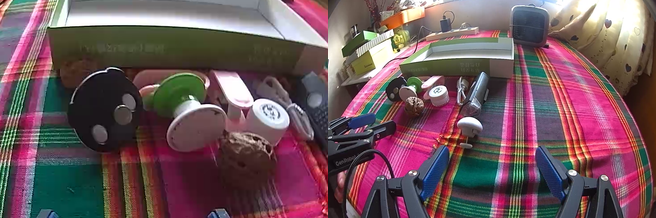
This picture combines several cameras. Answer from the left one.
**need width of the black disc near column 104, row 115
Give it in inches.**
1.6 inches

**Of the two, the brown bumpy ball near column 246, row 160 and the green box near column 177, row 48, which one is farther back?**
the green box

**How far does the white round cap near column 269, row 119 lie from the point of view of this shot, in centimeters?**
15.0 centimeters

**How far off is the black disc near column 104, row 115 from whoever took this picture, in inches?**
5.6 inches

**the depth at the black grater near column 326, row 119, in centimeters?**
15.5 centimeters

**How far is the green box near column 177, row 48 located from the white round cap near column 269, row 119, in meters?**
0.083 meters

